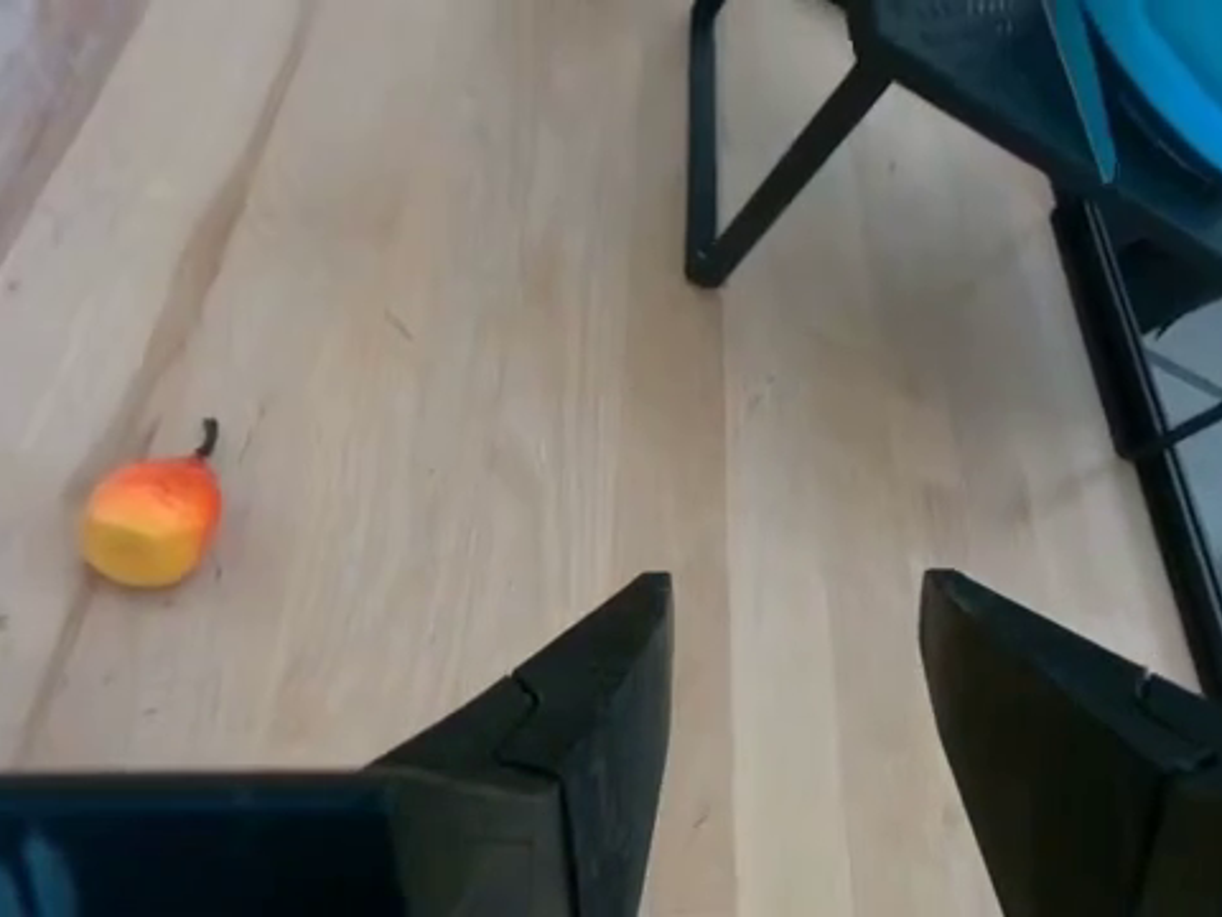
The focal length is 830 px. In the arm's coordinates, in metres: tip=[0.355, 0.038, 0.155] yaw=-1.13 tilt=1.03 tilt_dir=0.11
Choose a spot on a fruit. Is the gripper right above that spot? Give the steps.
Fruit: pixel (154, 508)
Spot straight below the gripper: (470, 816)
Gap right in the picture ≈ -0.094 m
Gap up in the picture ≈ 0.056 m
Picture right, in the arm's axes = (cos(yaw), sin(yaw)) = (cos(-1.13), sin(-1.13)) = (0.427, -0.904)
Picture up, in the arm's axes = (-sin(yaw), cos(yaw)) = (0.904, 0.427)
Move = gap right × picture right + gap up × picture up = -0.094 × (0.427, -0.904) + 0.056 × (0.904, 0.427) = (0.010, 0.109) m
New position = tip + move = (0.355, 0.038) + (0.010, 0.109) = (0.365, 0.147) m
Distance to move = √(0.010² + 0.109²) = 0.109 m
Lined up (within 0.02 m)? 0.109 ≥ 0.02, so no
